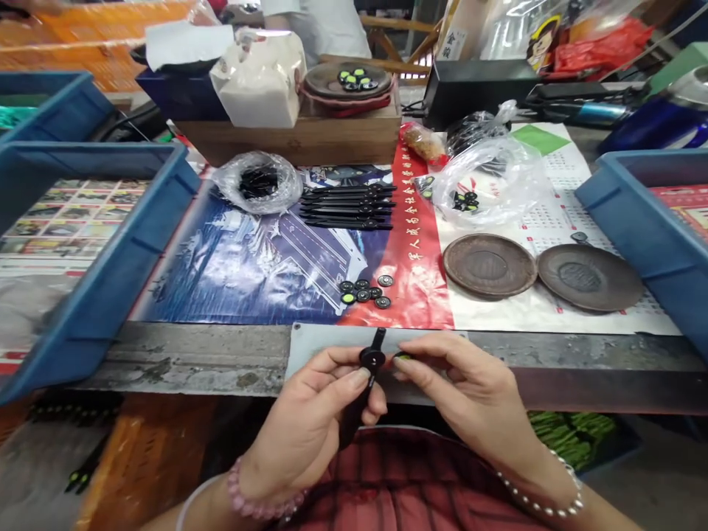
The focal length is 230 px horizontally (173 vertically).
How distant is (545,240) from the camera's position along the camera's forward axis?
338 millimetres

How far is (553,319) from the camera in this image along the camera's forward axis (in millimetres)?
280

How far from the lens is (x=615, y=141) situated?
0.40 m

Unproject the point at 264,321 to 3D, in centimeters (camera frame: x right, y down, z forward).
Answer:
(-11.0, 9.1, 28.6)

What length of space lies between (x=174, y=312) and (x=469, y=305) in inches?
14.67

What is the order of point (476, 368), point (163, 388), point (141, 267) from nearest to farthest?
point (476, 368) < point (163, 388) < point (141, 267)

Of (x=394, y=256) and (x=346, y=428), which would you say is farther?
(x=394, y=256)

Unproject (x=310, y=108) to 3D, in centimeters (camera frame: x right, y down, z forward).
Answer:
(-6.5, -31.2, 34.9)

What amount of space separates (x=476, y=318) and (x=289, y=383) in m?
0.22

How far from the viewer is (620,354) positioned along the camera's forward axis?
262mm

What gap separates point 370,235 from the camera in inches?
13.72

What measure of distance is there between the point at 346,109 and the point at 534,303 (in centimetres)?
41.9

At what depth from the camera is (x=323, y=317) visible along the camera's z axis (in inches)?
11.26

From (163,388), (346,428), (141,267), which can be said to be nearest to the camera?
(346,428)

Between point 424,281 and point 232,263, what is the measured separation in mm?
268

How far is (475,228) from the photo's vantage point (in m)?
0.35

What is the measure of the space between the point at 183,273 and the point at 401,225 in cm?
32.6

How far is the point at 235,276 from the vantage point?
0.32 metres

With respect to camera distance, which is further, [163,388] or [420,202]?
[420,202]

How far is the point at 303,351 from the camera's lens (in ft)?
0.85

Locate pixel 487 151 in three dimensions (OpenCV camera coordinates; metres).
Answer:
(0.172, -0.192, 0.297)

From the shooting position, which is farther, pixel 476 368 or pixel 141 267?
pixel 141 267

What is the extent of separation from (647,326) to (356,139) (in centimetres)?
50.9
